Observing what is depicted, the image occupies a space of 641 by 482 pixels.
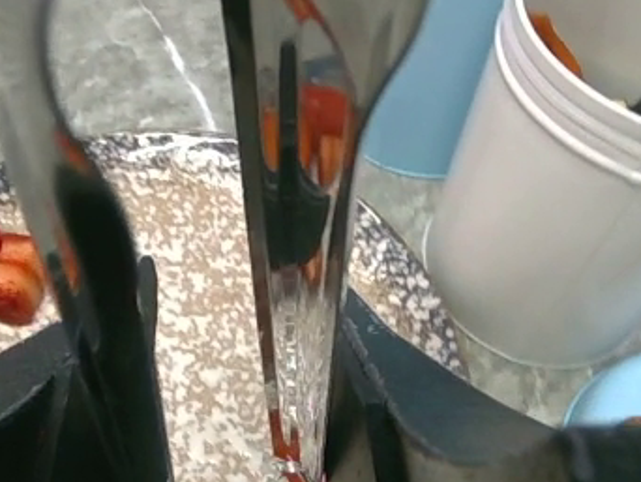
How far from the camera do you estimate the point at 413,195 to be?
0.379m

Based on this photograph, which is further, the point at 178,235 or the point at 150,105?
the point at 150,105

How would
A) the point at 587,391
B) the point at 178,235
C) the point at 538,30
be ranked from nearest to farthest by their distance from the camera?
the point at 538,30 < the point at 587,391 < the point at 178,235

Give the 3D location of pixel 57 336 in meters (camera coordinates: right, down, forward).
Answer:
(-0.037, 0.014, 0.102)

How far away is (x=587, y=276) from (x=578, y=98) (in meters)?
0.080

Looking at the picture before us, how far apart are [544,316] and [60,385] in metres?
0.246

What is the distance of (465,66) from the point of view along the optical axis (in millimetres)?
319

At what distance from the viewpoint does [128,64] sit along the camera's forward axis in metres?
0.414

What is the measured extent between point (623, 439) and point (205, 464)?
0.887 feet

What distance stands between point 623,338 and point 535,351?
0.127ft

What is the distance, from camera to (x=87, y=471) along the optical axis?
0.312 ft

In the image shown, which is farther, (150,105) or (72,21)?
(72,21)

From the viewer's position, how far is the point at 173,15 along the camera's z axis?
0.439m

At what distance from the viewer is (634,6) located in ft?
0.937

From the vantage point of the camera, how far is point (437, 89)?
13.09 inches

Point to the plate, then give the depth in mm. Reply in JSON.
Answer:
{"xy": [208, 229], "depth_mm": 346}

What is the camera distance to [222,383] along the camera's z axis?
0.306 meters

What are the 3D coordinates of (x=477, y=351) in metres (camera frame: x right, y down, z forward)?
(0.069, 0.049, 0.335)
